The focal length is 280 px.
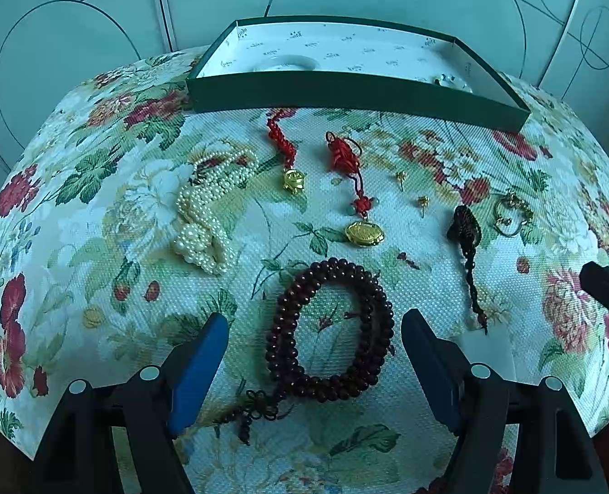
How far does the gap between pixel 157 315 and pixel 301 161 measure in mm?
134

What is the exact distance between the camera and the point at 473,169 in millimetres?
188

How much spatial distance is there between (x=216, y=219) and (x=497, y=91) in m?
0.335

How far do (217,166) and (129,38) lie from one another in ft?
1.349

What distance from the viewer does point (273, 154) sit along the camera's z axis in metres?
0.189

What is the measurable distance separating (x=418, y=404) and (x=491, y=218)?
0.440 feet

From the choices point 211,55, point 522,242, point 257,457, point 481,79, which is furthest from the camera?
point 481,79

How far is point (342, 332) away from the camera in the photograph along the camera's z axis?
0.129 metres

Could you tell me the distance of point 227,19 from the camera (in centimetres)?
31.6

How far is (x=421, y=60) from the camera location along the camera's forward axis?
0.948 ft

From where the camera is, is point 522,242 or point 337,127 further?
point 337,127

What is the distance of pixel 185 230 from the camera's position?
136 mm

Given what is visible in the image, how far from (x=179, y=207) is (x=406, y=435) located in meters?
0.179

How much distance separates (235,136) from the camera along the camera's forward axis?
0.653 ft

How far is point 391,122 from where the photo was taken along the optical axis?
211mm

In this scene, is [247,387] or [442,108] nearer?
[247,387]

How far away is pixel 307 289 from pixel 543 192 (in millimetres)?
231

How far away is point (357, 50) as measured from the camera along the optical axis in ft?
0.959

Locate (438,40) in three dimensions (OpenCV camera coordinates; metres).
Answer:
(0.198, -0.313, 0.298)

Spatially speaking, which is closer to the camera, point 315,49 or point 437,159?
point 437,159

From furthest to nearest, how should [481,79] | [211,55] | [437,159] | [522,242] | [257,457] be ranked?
[481,79]
[211,55]
[437,159]
[522,242]
[257,457]

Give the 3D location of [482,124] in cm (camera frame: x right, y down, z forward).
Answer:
(17.6, -12.2, 21.6)

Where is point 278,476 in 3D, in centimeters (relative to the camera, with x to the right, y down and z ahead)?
(-1.3, 10.4, 9.4)
